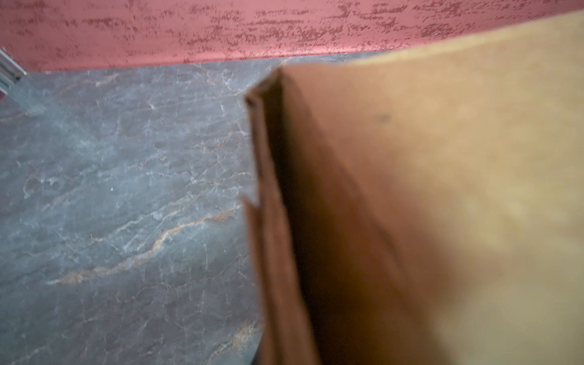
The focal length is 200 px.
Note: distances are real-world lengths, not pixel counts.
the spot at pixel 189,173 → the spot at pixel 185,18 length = 0.240 meters
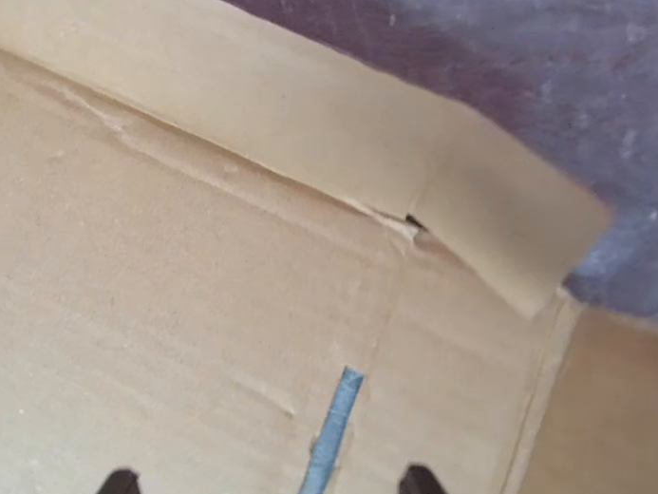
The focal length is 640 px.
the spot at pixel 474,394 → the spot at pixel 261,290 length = 0.078 meters
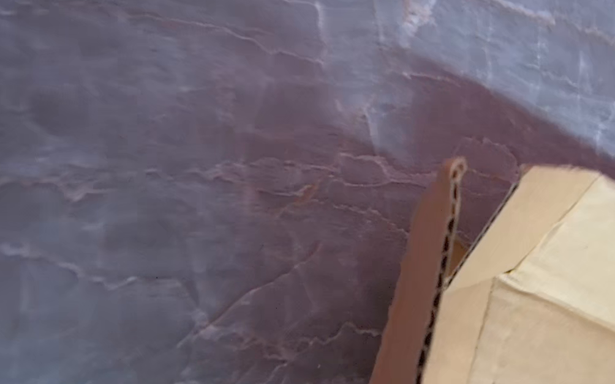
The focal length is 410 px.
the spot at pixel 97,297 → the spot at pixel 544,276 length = 0.161 meters
